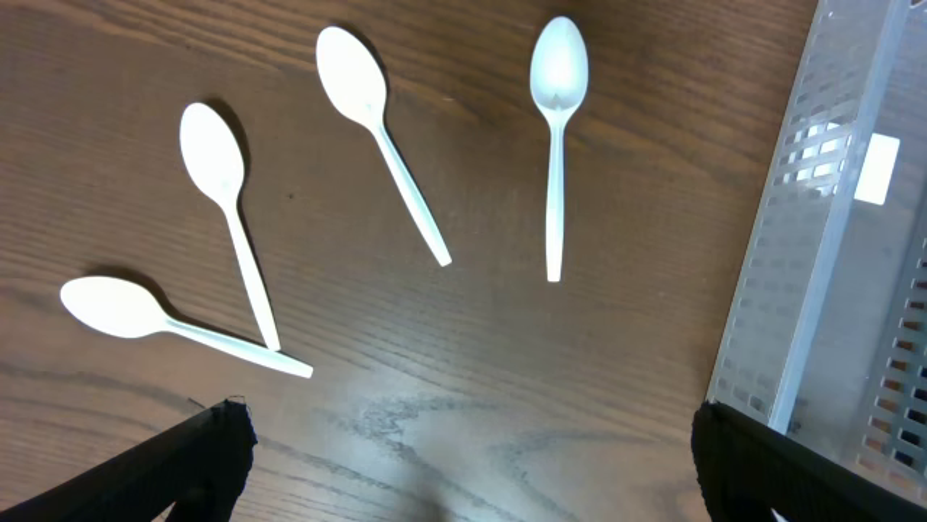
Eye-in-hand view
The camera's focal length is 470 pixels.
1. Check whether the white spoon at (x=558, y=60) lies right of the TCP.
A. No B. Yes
B
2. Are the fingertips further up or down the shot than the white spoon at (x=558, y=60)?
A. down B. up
A
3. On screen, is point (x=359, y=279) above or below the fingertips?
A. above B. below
A
